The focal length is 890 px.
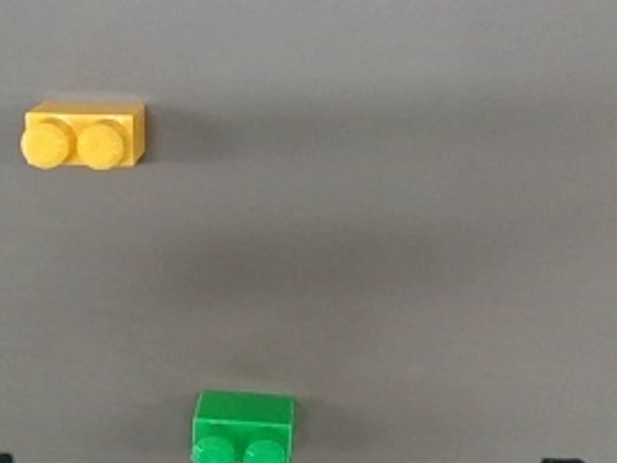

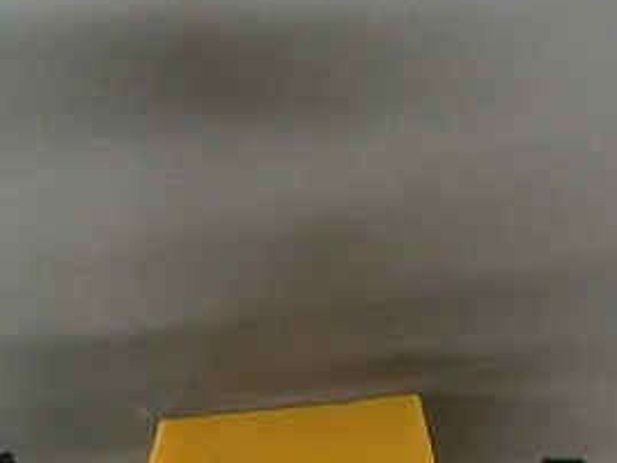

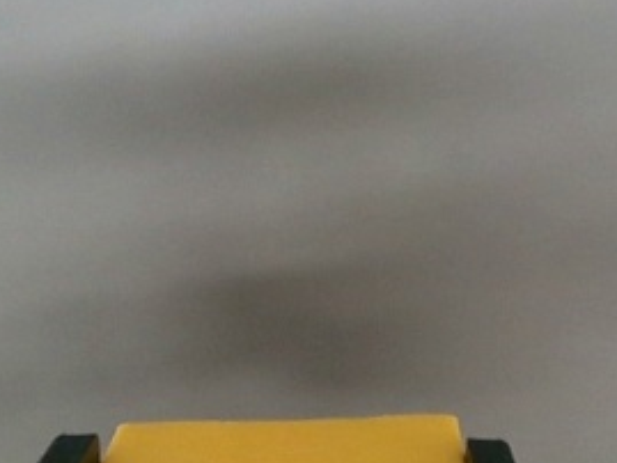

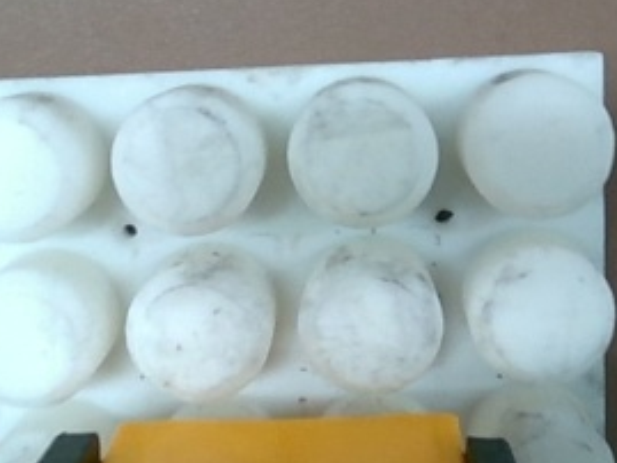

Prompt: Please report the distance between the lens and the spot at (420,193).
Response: 0.161 metres

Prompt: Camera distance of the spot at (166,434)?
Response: 0.156 metres

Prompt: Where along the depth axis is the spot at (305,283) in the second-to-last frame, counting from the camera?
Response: 0.284 metres

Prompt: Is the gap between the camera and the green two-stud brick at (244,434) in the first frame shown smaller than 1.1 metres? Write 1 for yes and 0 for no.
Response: 1

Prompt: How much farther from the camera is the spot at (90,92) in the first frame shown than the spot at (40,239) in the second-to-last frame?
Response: 0.270 metres

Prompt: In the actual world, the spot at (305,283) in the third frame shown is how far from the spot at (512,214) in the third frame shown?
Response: 0.068 metres

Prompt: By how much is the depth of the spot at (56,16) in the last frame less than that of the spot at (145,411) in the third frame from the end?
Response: 0.036 metres

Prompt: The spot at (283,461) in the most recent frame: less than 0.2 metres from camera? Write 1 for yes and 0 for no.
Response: 1

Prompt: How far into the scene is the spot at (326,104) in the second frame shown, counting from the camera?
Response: 0.192 metres

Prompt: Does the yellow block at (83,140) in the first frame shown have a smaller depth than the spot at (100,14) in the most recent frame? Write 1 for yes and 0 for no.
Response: 0

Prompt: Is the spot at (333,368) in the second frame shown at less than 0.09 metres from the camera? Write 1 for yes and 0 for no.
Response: 0

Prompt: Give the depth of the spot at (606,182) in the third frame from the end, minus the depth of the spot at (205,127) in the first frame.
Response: -0.354 metres

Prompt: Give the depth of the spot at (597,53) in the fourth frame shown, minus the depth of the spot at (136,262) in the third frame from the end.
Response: -0.030 metres

